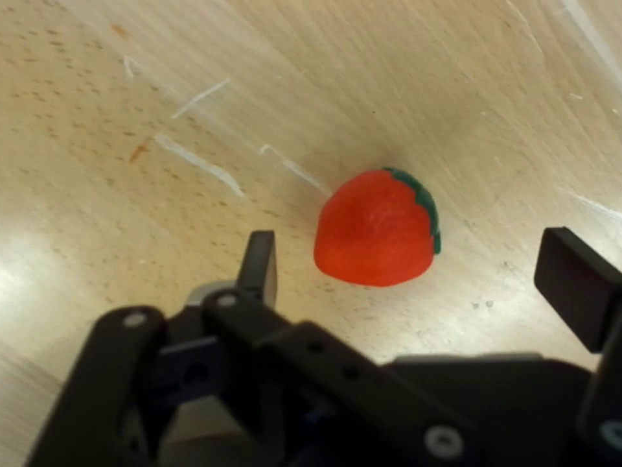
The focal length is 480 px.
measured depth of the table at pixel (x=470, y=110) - 199 mm
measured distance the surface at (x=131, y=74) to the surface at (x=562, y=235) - 173 mm
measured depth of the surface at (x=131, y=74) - 199 mm
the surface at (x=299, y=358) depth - 84 mm
